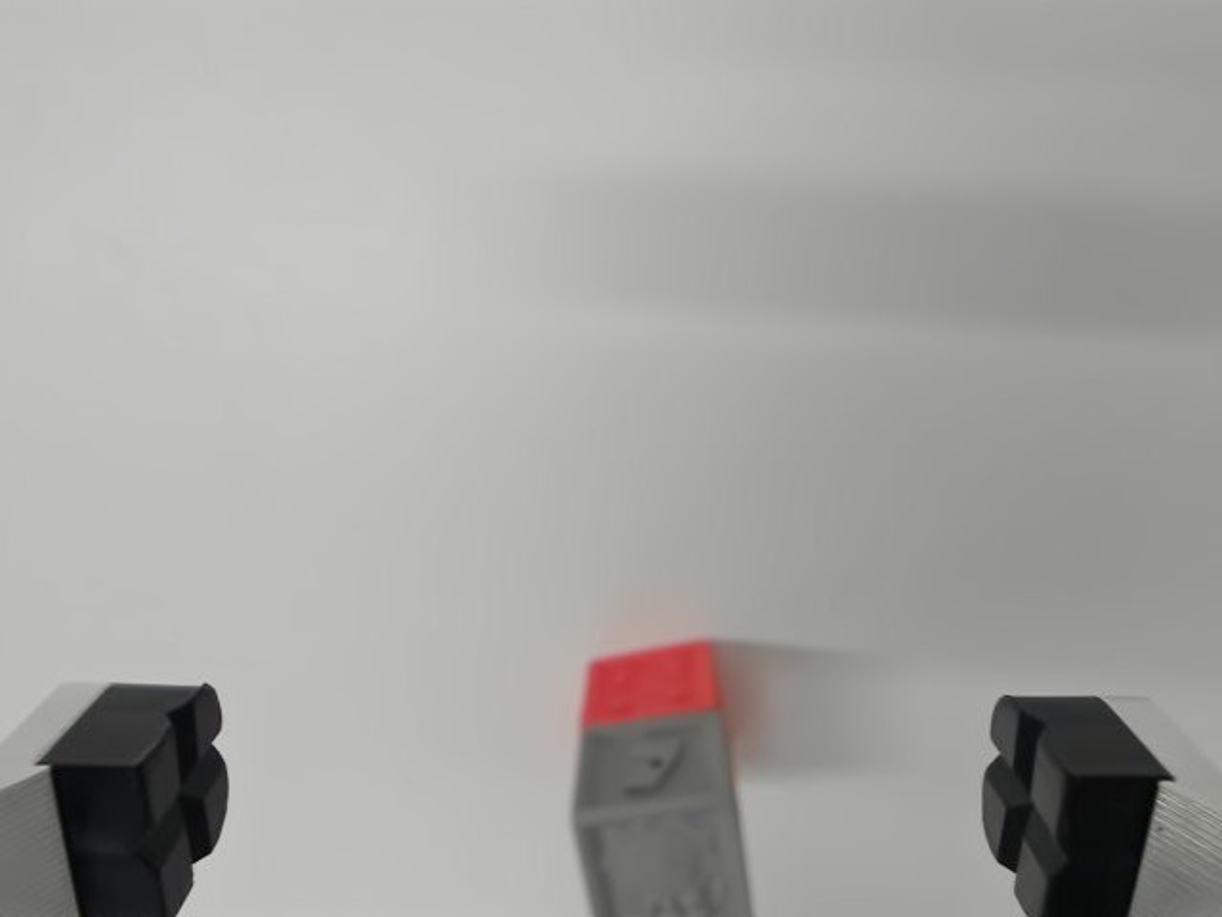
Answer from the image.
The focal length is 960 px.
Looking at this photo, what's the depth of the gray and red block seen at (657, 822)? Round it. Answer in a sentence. In camera coordinates, the gray and red block seen at (657, 822) has a depth of 13 inches.
